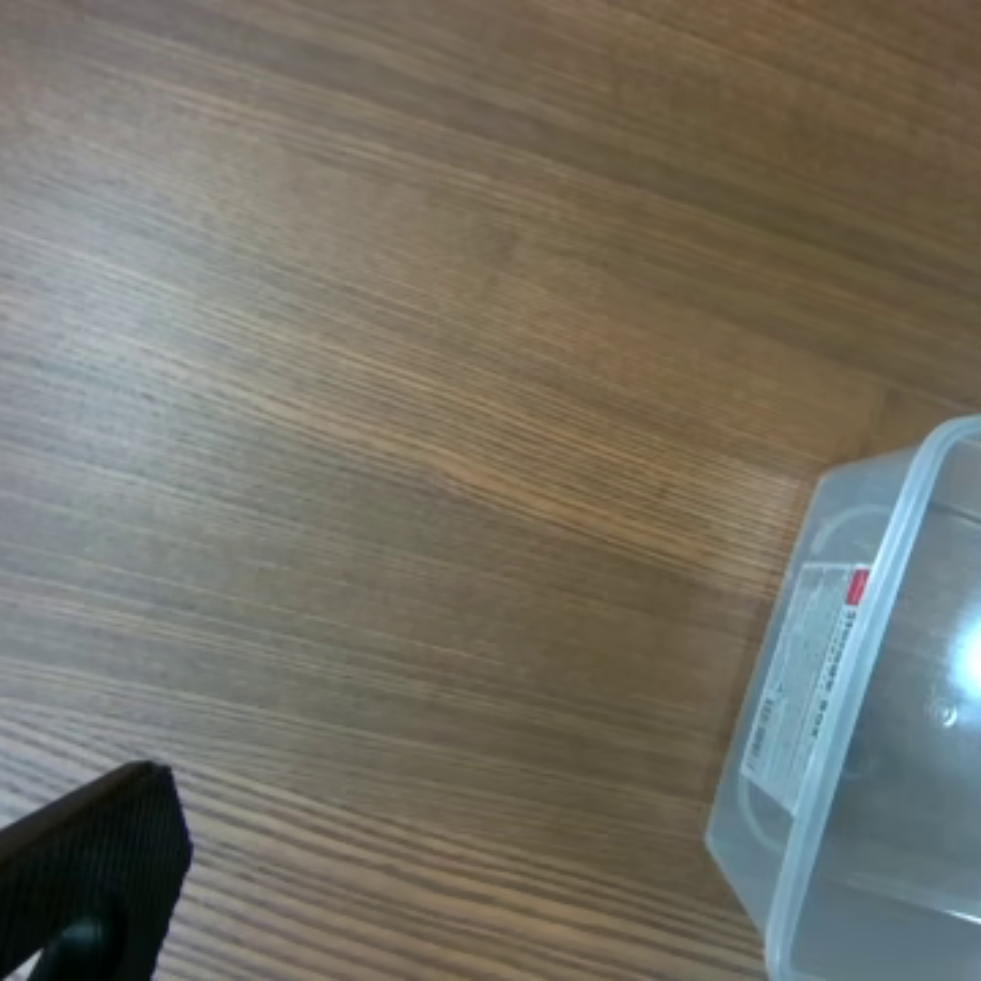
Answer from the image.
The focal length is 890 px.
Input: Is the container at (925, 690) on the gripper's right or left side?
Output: Right
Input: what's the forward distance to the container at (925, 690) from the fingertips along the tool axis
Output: Approx. 8.8 inches
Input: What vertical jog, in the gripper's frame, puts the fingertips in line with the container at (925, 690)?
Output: Down: 6.4 inches
